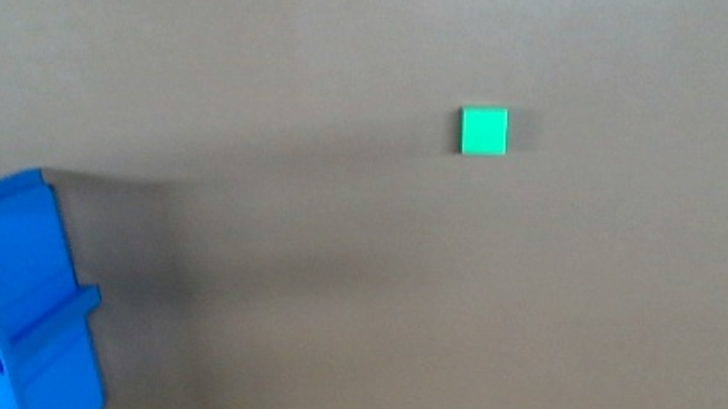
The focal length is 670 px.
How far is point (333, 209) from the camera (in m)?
0.594
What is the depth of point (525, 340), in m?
0.619
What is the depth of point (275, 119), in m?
0.575
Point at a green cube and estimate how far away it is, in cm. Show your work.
Pixel: (483, 121)
Edges: (461, 131), (508, 131)
Size in pixels = 508 - 461 = 47 px
Actual size: about 3.8 cm
Distance = focal length * actual size / size in pixels = 670 * 3.8 / 47 = 54.2 cm
